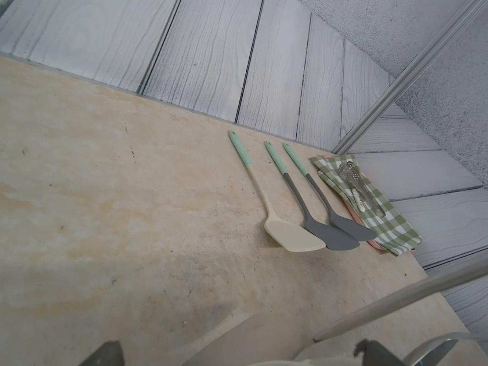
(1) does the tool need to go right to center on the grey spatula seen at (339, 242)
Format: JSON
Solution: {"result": true}
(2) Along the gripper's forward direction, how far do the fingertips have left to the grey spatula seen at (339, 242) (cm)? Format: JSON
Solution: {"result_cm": 31.3}
